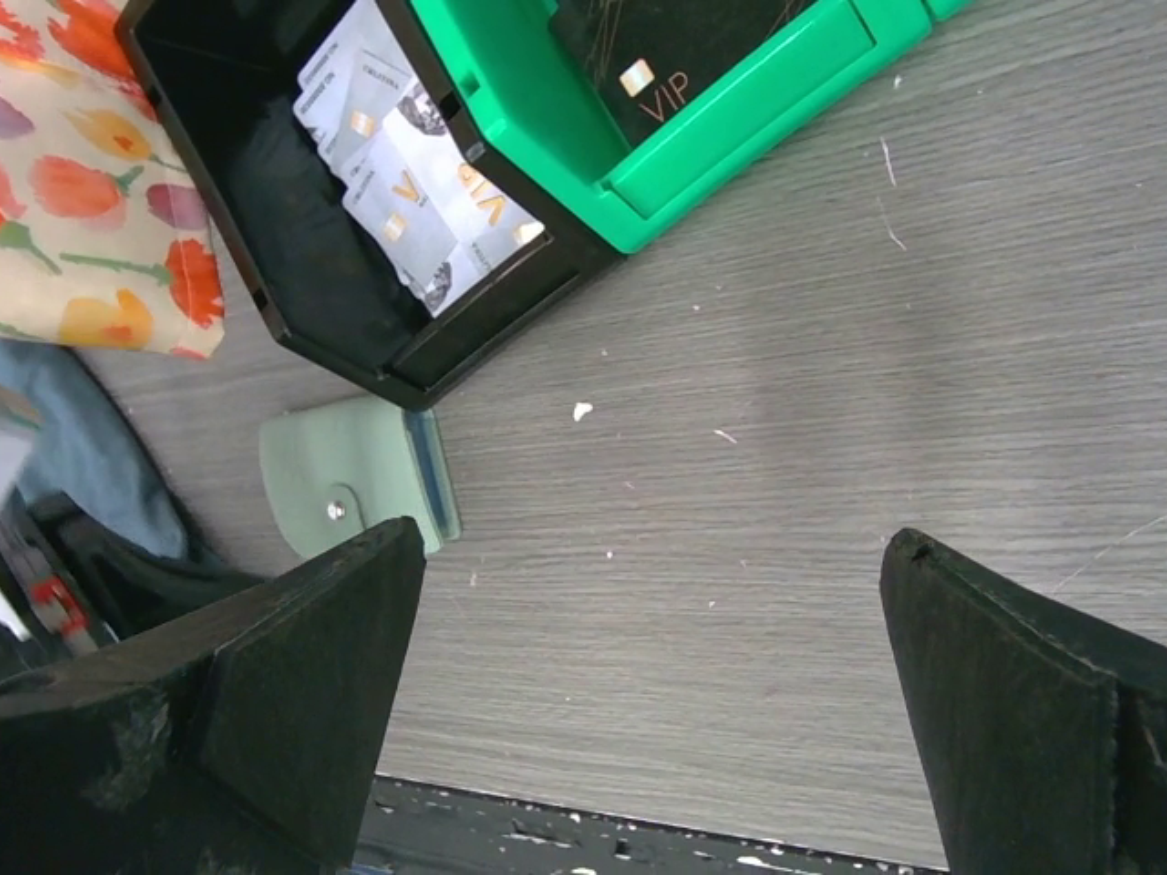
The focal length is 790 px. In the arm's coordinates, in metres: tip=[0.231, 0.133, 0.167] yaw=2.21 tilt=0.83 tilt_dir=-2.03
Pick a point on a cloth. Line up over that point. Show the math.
Cloth: pixel (10, 53)
Spot straight below the gripper: (844, 434)
Offset right in the image ≈ -0.271 m
Offset up in the image ≈ 0.137 m
Image right, in the arm's axes = (cos(yaw), sin(yaw)) = (cos(2.21), sin(2.21)) = (-0.597, 0.803)
Image up, in the arm's axes = (-sin(yaw), cos(yaw)) = (-0.803, -0.597)
Move = offset right × image right + offset up × image up = -0.271 × (-0.597, 0.803) + 0.137 × (-0.803, -0.597) = (0.052, -0.299) m
Goal = tip + move = (0.231, 0.133) + (0.052, -0.299) = (0.283, -0.166) m
Distance to move = √(0.052² + (-0.299)²) = 0.303 m
Lined up before moving (within 0.02 m)? 0.303 ≥ 0.02, so no
